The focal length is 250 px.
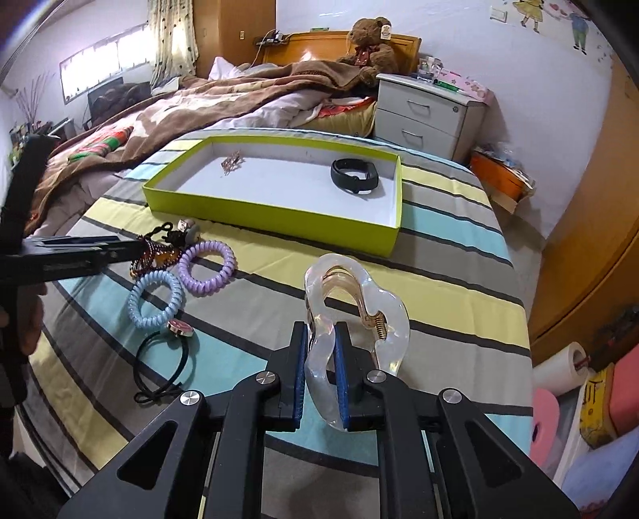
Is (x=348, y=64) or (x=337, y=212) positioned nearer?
(x=337, y=212)

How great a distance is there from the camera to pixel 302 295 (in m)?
0.179

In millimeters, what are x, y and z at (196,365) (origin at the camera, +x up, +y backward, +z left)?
(-65, -141, 81)

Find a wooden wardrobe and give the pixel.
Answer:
(599, 200)

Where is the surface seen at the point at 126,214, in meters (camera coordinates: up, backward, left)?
(0.071, -0.244, 0.251)

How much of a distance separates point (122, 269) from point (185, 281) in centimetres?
8.9

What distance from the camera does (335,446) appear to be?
0.114 m

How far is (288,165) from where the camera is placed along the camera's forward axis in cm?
30.0

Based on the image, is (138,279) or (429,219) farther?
(429,219)

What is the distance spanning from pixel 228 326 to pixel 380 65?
49.06 inches

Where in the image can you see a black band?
(354, 176)

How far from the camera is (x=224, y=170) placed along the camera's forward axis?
29.3 centimetres

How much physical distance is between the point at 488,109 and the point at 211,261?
4.537 ft

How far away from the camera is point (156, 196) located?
0.220m

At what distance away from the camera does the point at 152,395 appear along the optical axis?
120 mm

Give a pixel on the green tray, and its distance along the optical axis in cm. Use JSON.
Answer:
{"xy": [276, 222], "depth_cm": 20.6}

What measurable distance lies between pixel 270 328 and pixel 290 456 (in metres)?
0.086

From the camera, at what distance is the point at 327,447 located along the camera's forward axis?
0.113 metres

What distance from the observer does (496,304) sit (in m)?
0.175

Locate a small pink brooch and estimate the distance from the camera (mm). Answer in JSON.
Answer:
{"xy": [232, 163], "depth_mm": 305}

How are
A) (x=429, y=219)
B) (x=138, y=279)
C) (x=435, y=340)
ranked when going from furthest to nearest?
1. (x=429, y=219)
2. (x=138, y=279)
3. (x=435, y=340)

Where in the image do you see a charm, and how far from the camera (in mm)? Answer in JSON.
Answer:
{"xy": [168, 355], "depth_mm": 142}

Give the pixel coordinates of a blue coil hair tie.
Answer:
(157, 294)
